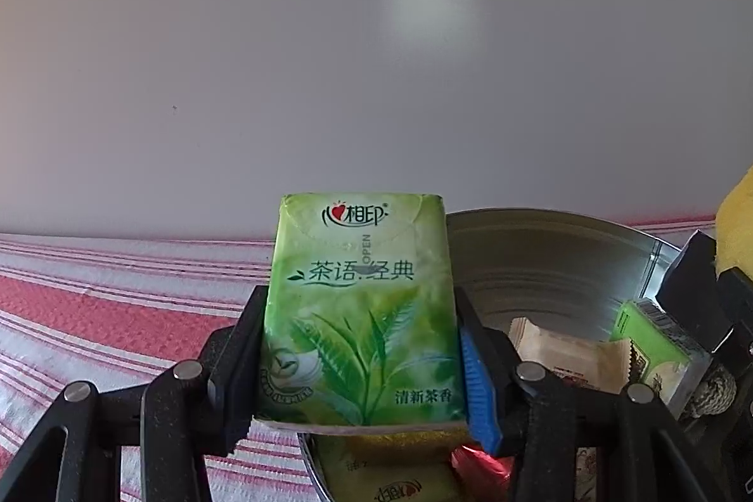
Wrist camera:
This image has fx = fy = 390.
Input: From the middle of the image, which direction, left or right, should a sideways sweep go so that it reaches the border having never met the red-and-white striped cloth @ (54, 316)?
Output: Right.
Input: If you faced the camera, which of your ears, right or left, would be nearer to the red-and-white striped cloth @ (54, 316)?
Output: Right.
